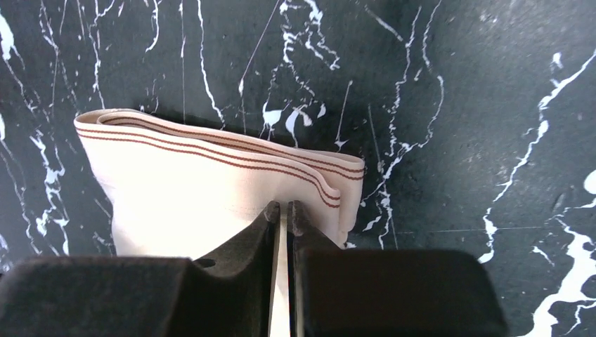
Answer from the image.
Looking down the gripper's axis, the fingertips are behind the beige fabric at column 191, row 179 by 2 cm.
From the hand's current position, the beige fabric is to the left.
